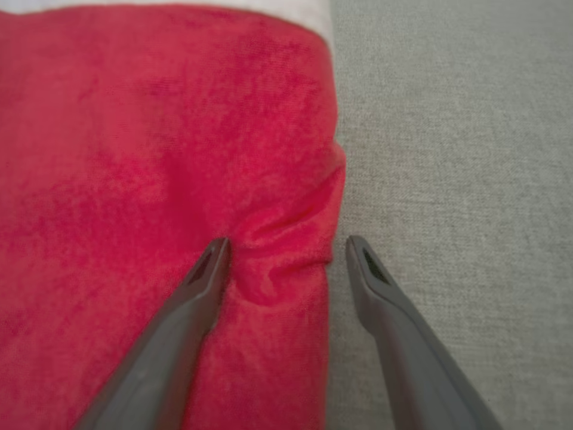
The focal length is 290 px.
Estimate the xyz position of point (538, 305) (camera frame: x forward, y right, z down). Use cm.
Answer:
(8.9, 8.3, 3.0)

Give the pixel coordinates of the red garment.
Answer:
(95, 179)

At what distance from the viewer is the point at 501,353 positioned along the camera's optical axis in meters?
0.083

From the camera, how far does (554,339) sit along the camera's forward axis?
83 millimetres

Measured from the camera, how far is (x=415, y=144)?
0.130 metres

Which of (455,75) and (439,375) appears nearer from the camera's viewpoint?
(439,375)

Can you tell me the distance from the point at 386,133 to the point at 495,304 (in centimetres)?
8.3

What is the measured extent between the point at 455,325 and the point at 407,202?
0.048m

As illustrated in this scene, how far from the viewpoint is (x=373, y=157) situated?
12.8cm

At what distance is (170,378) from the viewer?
0.062 m

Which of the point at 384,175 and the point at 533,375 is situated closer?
the point at 533,375

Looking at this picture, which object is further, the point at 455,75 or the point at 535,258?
the point at 455,75

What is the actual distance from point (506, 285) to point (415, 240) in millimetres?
33

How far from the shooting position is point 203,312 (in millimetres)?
82

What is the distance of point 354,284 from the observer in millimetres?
93

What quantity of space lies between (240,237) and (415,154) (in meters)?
0.084

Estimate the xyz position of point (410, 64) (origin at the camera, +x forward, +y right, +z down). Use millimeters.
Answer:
(164, 69, -83)

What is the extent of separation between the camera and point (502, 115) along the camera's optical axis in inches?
5.34
